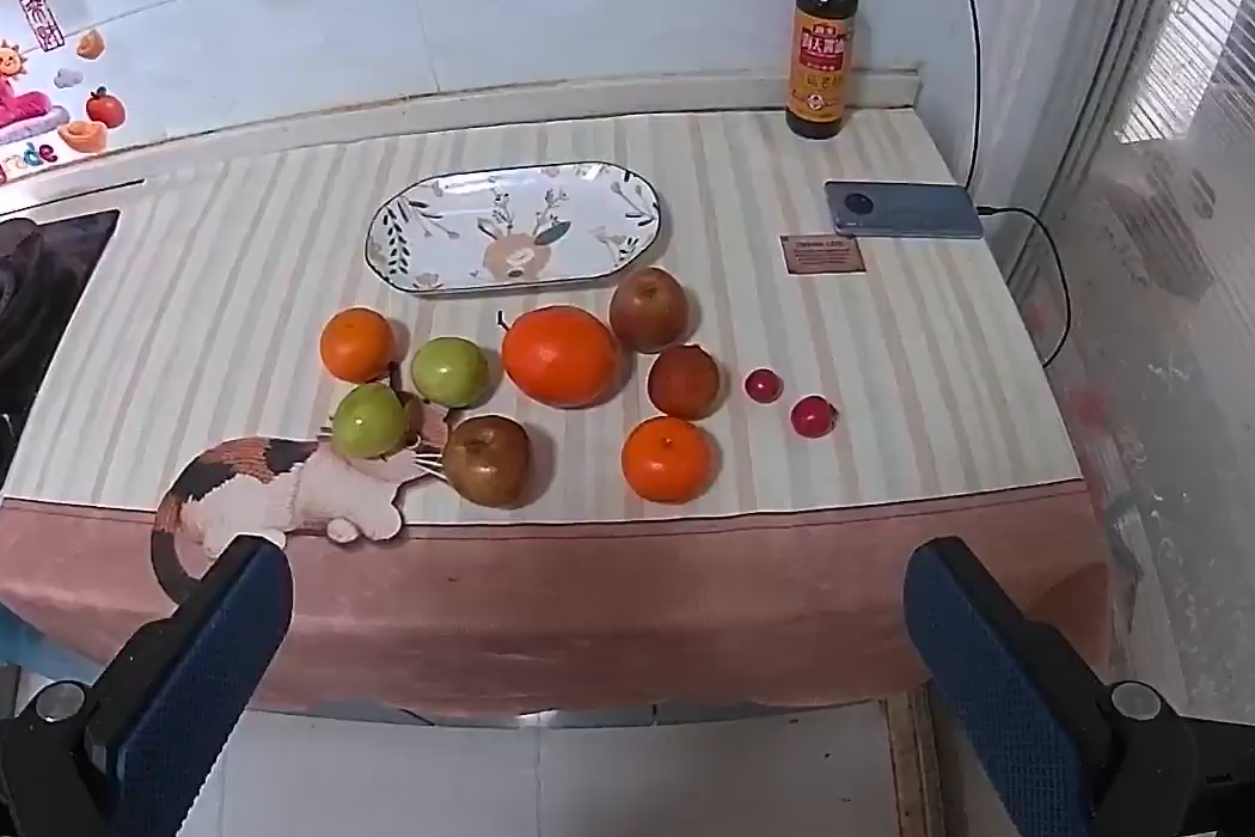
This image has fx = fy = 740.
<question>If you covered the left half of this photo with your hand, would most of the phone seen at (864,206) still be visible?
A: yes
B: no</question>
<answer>A</answer>
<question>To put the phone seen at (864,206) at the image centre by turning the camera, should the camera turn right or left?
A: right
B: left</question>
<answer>A</answer>
